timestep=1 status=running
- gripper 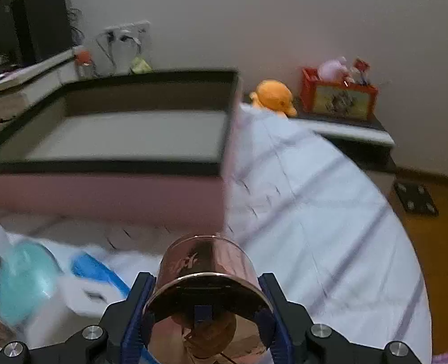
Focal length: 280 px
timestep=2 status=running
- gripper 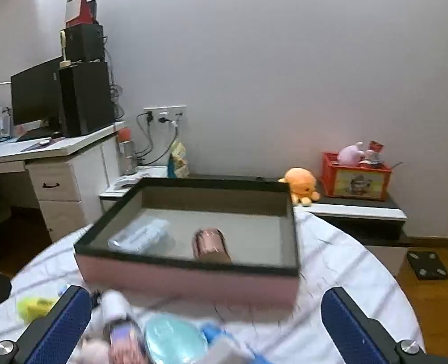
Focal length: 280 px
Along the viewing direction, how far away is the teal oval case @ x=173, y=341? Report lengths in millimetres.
approximately 215mm
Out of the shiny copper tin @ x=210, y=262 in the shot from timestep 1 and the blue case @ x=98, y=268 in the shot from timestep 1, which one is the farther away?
the blue case
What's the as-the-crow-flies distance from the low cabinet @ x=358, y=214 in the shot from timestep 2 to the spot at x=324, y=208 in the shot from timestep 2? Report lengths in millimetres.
approximately 153mm
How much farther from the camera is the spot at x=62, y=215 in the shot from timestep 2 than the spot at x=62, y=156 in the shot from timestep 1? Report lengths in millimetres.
872mm
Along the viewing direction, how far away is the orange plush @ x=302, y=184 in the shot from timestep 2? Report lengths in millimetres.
approximately 1170mm
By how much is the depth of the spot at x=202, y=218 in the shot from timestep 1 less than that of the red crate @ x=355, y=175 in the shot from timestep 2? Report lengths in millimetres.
997mm
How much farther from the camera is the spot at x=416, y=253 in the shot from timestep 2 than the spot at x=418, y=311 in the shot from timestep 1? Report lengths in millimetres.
1239mm
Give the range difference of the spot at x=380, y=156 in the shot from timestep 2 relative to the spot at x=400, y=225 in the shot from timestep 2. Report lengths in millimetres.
approximately 261mm
